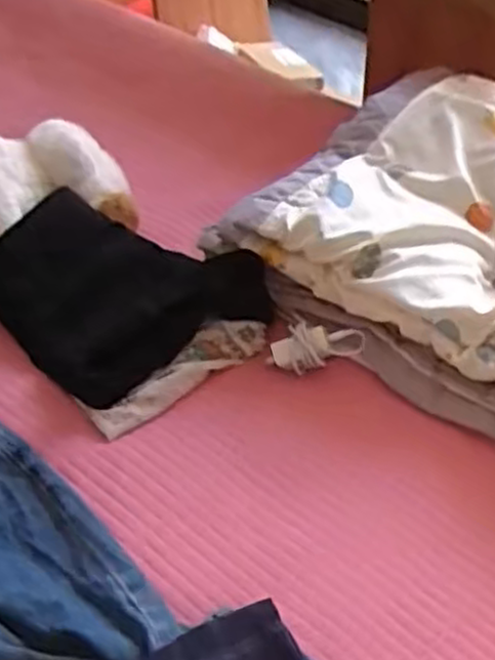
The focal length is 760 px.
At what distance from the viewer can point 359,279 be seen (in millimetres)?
790

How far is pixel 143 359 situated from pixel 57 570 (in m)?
0.232

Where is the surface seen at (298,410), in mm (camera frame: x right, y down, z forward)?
(55, 87, 810)

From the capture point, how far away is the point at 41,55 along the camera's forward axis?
1.378m

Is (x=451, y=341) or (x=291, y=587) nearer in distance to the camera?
(x=291, y=587)

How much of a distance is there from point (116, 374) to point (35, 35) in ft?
2.728

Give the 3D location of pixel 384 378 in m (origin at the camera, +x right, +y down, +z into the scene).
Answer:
(0.148, 0.053, 0.810)

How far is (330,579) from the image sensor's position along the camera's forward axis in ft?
2.168

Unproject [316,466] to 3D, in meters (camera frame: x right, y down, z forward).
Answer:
(0.069, 0.138, 0.756)

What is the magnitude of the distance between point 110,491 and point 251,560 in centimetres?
15.6

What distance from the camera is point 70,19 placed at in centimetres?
143.5

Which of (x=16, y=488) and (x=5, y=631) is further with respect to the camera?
(x=16, y=488)

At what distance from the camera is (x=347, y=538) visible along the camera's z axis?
69.3 cm

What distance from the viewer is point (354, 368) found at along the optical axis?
82.7 centimetres

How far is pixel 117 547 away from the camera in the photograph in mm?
673

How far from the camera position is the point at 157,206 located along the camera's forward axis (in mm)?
1270

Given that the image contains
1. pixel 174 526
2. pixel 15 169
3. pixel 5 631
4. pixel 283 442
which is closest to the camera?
pixel 5 631

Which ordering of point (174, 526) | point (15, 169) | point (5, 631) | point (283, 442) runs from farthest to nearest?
point (15, 169) > point (283, 442) > point (174, 526) > point (5, 631)

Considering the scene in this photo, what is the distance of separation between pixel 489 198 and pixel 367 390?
28.2 centimetres

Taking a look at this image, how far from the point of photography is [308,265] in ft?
2.680

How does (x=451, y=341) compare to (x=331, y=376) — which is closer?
(x=451, y=341)

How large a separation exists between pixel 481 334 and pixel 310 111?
0.633 metres

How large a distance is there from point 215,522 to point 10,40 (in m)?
1.020
